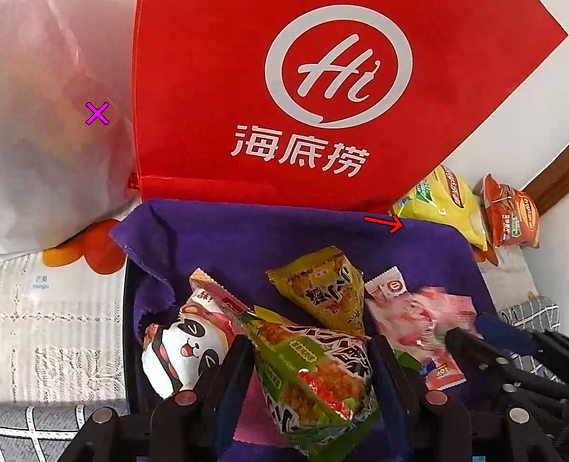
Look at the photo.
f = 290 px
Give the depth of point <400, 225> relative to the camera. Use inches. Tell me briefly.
10.7 in or so.
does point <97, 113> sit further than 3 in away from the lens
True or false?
True.
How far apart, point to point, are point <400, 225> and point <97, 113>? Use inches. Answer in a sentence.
My estimate is 11.0 in.
